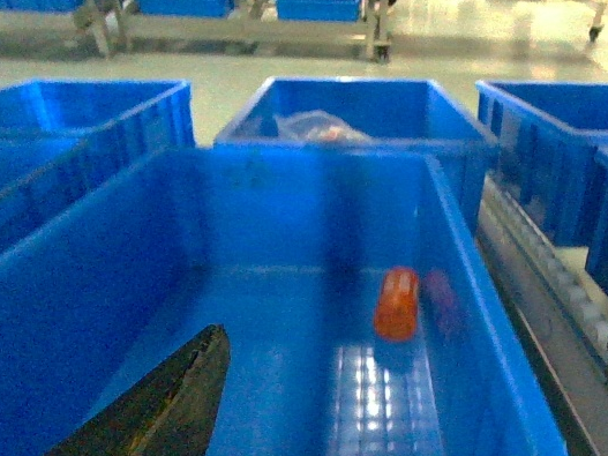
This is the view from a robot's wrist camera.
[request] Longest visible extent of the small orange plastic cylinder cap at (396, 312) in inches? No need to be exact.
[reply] 3 inches
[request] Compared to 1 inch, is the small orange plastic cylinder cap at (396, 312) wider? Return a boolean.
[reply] True
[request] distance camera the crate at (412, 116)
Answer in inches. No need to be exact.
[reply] 39 inches
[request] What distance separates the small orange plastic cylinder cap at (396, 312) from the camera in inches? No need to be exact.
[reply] 19 inches
